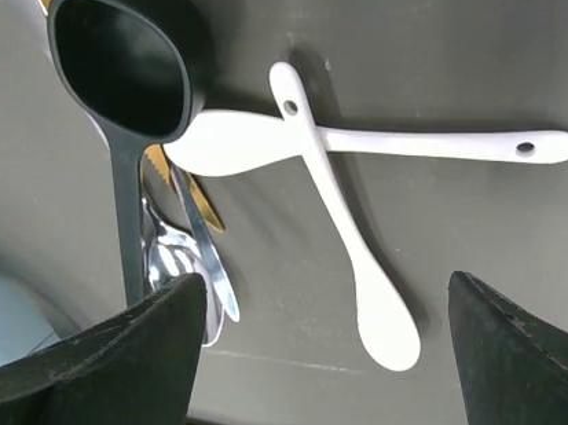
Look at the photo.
Q: How far forward along the tool axis does the white spoon near (389, 336) sit relative to the gripper's fingertips?
A: I'd say 17 mm.
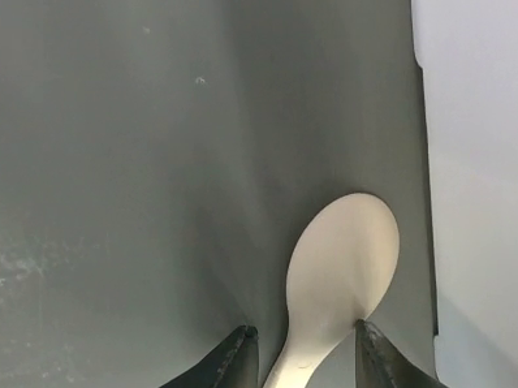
Q: How far forward along the tool axis does the white spoon sit relative to the gripper's fingertips?
A: I'd say 10 mm.
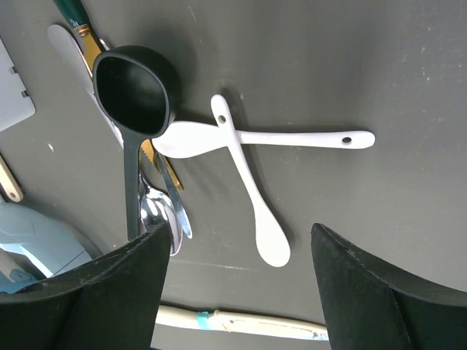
Q: How far forward along the tool axis does the white spoon near (272, 244) sit relative to the gripper's fingertips?
A: I'd say 28 mm.
